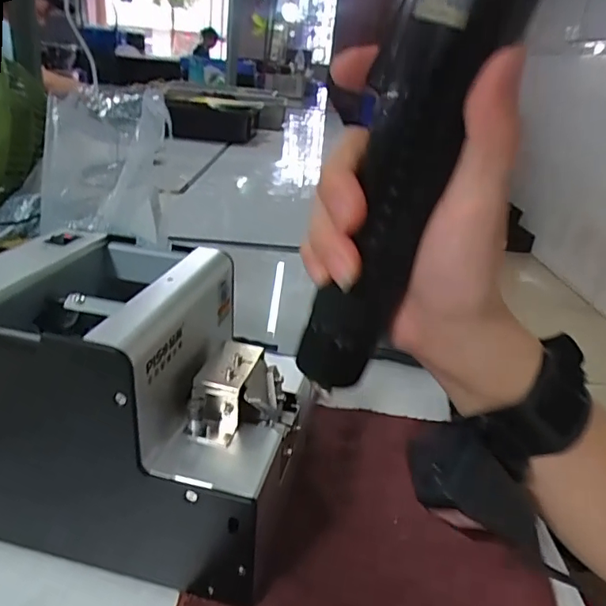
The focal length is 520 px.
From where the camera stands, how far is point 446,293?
0.195 meters

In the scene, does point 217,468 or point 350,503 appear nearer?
point 217,468

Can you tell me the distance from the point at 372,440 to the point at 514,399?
0.551ft

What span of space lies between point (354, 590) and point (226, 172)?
1344mm

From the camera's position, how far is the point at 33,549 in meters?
0.281

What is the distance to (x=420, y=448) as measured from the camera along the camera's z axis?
0.233m

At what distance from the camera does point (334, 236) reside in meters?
0.200

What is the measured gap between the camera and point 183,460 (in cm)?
25.4

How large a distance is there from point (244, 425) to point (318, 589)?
94 millimetres

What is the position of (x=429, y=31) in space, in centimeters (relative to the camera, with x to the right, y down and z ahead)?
(4.1, -8.7, 16.8)

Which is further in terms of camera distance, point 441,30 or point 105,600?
point 105,600

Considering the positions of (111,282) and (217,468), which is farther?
(111,282)

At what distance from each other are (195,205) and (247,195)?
0.564 feet

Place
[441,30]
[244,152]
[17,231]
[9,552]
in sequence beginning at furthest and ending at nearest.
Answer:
1. [244,152]
2. [17,231]
3. [9,552]
4. [441,30]

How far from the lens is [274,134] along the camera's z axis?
5.574 ft

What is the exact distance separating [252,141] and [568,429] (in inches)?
57.16

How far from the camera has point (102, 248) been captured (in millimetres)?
331

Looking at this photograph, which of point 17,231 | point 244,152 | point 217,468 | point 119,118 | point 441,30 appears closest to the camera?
point 441,30

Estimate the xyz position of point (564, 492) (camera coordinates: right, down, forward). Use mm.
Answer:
(149, 108, 298)

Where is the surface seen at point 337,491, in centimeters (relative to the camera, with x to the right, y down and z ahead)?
(2.2, 12.1, 33.6)

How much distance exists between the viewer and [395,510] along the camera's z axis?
32.9cm

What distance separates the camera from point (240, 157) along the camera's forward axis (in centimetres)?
148.0

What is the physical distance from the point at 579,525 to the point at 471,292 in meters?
0.189
